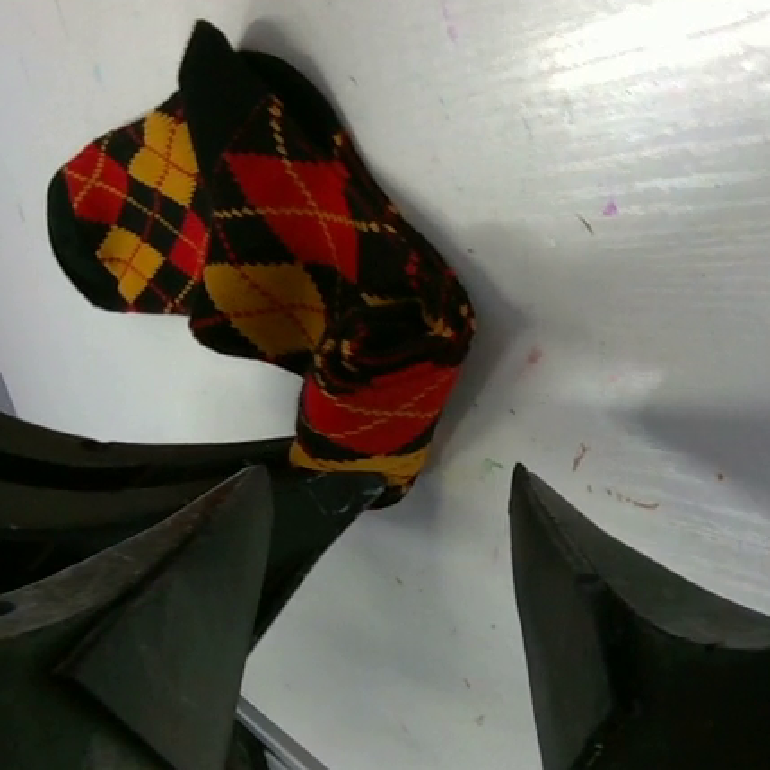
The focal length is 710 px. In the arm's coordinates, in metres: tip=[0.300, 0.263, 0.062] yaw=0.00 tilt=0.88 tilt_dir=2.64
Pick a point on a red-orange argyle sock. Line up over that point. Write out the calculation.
Red-orange argyle sock: pixel (228, 210)
Going straight down, the gripper lands at: (535, 409)
Gap right in the image ~ -0.091 m
Gap up in the image ~ 0.039 m
Image right, in the arm's axes = (cos(yaw), sin(yaw)) = (cos(0.00), sin(0.00)) = (1.000, 0.000)
Image up, in the arm's axes = (-sin(yaw), cos(yaw)) = (0.000, 1.000)
Move = gap right * image right + gap up * image up = -0.091 * (1.000, 0.000) + 0.039 * (0.000, 1.000) = (-0.091, 0.039) m
Goal = tip + move = (0.300, 0.263) + (-0.091, 0.039) = (0.209, 0.302) m
Length of the move = sqrt((-0.091)**2 + 0.039**2) = 0.099 m
Lined up already (within 0.02 m)? 0.099 >= 0.02, so no
